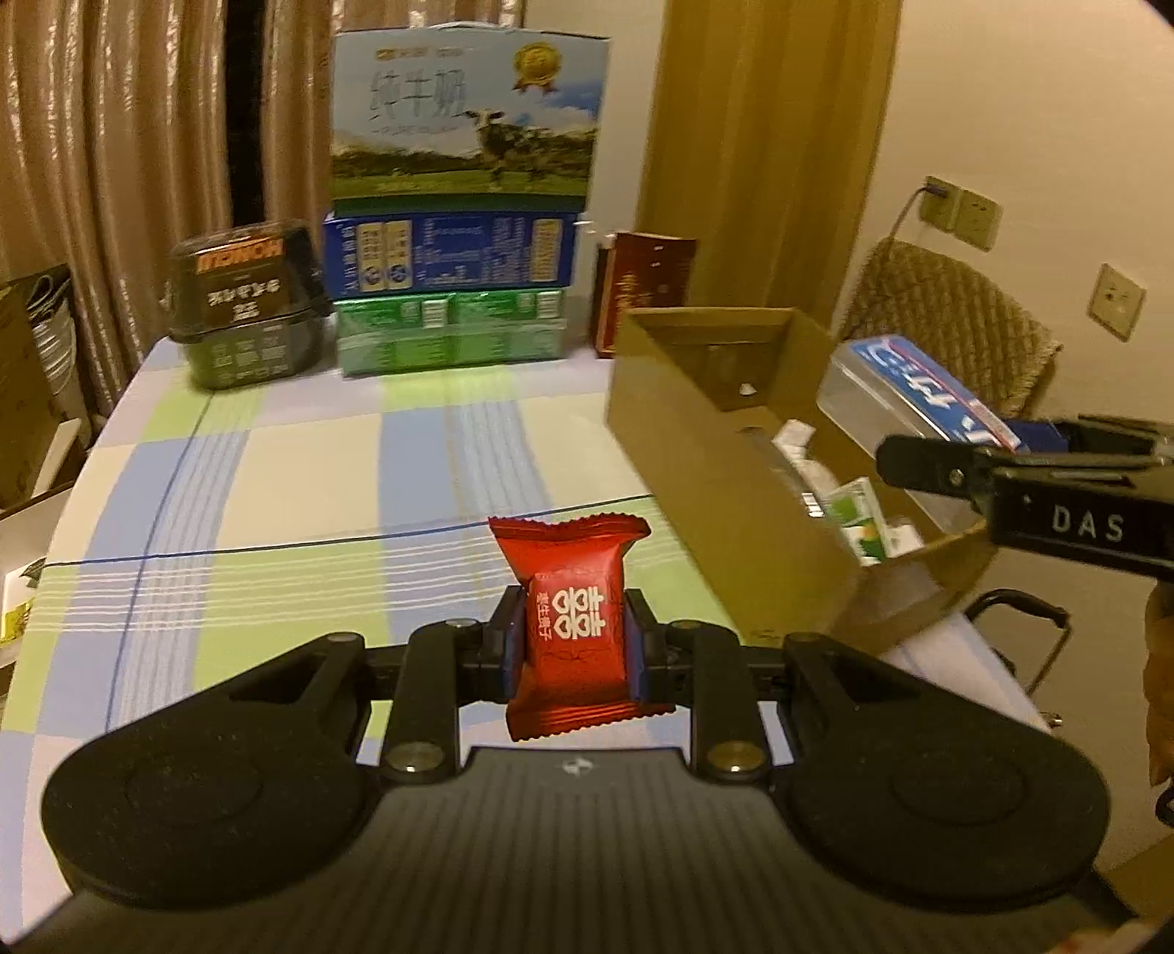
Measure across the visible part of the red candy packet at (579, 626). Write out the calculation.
Real size ≈ 5.6 cm
Edge pixels: (569, 521), (590, 725)
Size in the image = √((590 − 569)² + (725 − 521)²) = 205 px
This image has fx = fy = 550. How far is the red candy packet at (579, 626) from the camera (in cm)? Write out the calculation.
Depth = focal length × real size ÷ size in the image = 550 × 5.6 ÷ 205 = 15.0 cm
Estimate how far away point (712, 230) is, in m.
0.85
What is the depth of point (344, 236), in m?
0.50
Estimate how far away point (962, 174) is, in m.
0.68
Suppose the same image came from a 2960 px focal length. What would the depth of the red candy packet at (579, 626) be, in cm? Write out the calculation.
Depth = focal length × real size ÷ size in the image = 2960 × 5.6 ÷ 205 = 80.9 cm
